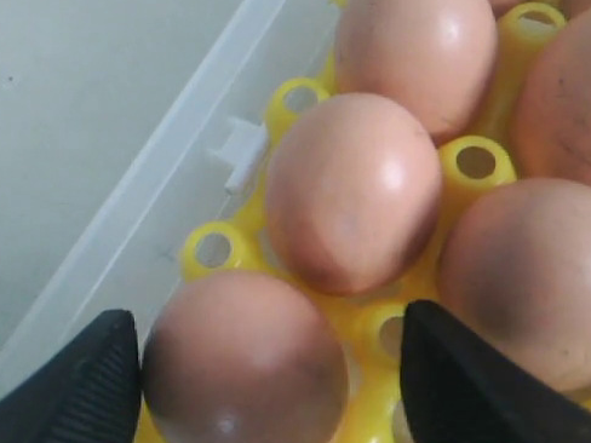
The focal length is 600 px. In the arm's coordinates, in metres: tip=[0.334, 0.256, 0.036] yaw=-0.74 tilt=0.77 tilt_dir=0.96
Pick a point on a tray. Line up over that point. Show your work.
Tray: at (208, 249)
Going straight down, the gripper lands at: (268, 351)
Offset right in the image ~ -0.018 m
Offset up in the image ~ 0.030 m
Image right, in the arm's axes = (cos(yaw), sin(yaw)) = (cos(-0.74), sin(-0.74)) = (0.738, -0.674)
Image up, in the arm's axes = (-sin(yaw), cos(yaw)) = (0.674, 0.738)
Move = offset right * image right + offset up * image up = -0.018 * (0.738, -0.674) + 0.030 * (0.674, 0.738) = (0.007, 0.034) m
New position = tip + move = (0.334, 0.256) + (0.007, 0.034) = (0.341, 0.290) m
Distance to move = sqrt(0.007**2 + 0.034**2) = 0.035 m
Already lined up (within 0.02 m)? 0.035 >= 0.02, so no
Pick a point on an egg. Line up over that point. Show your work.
Egg: at (245, 375)
Going straight down, the gripper lands at: (268, 351)
Offset right in the image ~ -0.003 m
Offset up in the image ~ -0.006 m
Image right, in the arm's axes = (cos(yaw), sin(yaw)) = (cos(-0.74), sin(-0.74)) = (0.738, -0.674)
Image up, in the arm's axes = (-sin(yaw), cos(yaw)) = (0.674, 0.738)
Move = offset right * image right + offset up * image up = -0.003 * (0.738, -0.674) + (-0.006) * (0.674, 0.738) = (-0.006, -0.002) m
New position = tip + move = (0.334, 0.256) + (-0.006, -0.002) = (0.328, 0.254) m
Distance to move = sqrt((-0.006)**2 + (-0.002)**2) = 0.006 m
Already lined up (within 0.02 m)? 0.006 < 0.02, so yes
